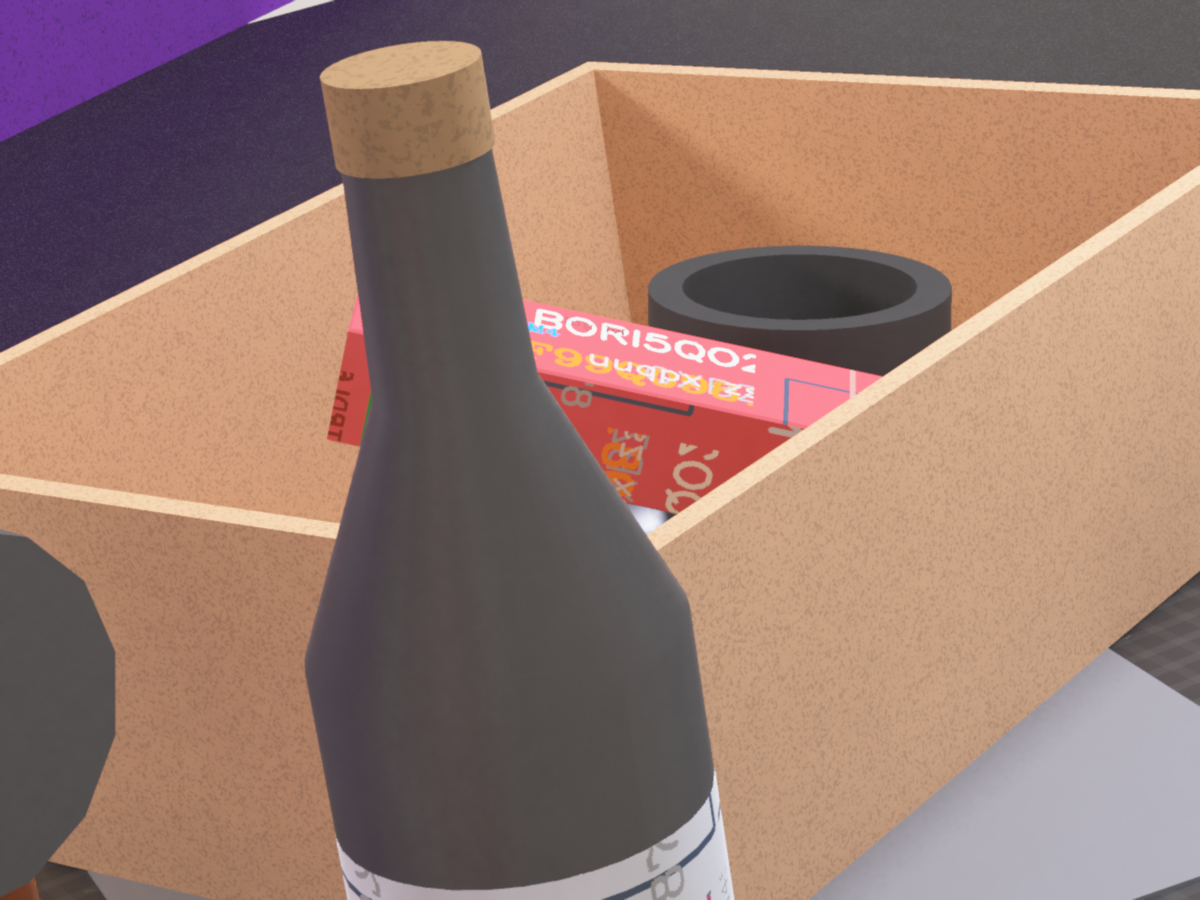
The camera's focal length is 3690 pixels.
<question>The spot at pixel 163,587 and the bottle at 487,561: which of them is farther from the lens?</question>
<answer>the spot at pixel 163,587</answer>
<question>I need to know if the spot at pixel 1046,232 is closer than 2 m to the camera. (yes/no)</question>
<answer>yes</answer>
<question>Give the 3D distance separating the spot at pixel 765,272 and the bottle at 487,561.</question>
<answer>0.555 m</answer>
